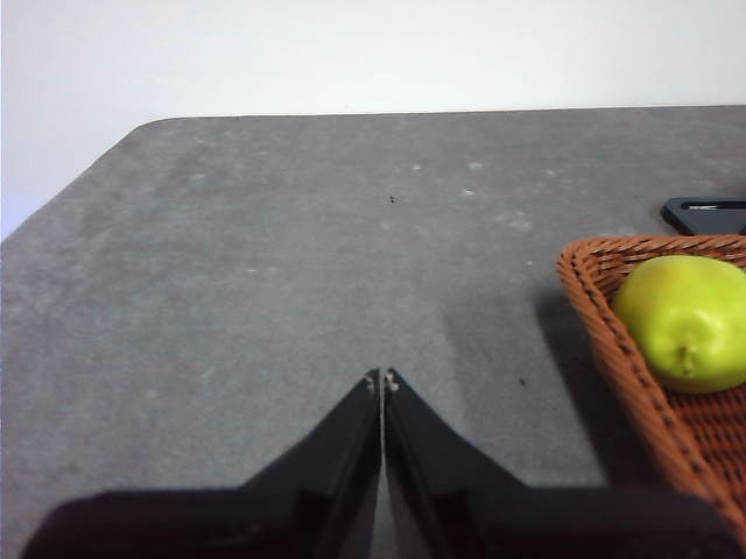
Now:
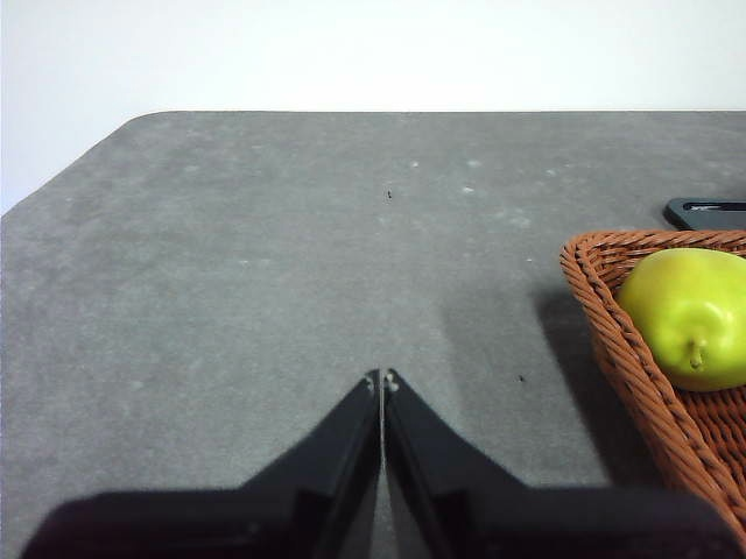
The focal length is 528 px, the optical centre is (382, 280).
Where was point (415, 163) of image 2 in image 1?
[417, 166]
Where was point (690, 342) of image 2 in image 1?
[681, 349]
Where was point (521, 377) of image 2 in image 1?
[522, 381]
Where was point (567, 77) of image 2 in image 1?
[566, 76]
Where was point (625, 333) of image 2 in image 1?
[618, 340]
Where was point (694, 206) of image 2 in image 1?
[691, 206]
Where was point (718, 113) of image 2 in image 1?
[718, 108]
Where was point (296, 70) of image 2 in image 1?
[298, 75]
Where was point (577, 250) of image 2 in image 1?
[573, 258]
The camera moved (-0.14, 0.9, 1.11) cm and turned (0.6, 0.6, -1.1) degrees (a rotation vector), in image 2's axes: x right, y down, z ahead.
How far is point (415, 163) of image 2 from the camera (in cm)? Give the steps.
In image 1: (417, 166)
Lens distortion: small
Corrected for the turn = (417, 166) rotated by (-0.6, -0.6, 1.1) degrees = (414, 172)
Parallax in y = 172 - 163 = 9 px, too small to triangulate
Estimated depth ≈ 58.6 cm
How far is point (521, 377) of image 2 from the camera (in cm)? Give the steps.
In image 1: (522, 381)
Lens distortion: small
Corrected for the turn = (522, 381) rotated by (-0.6, -0.6, 1.1) degrees = (514, 389)
Parallax in y = 389 - 377 = 12 px
Pixels from centre = 389 - 280 = 109 px
Depth = (focal length · move down - pixels from centre · move ahead) / parallax = (528 · 0.9 - 109 · 1.11) / 12 = (475.2 - 120.99) / 12 = 354.21 / 12 = 29.5 cm
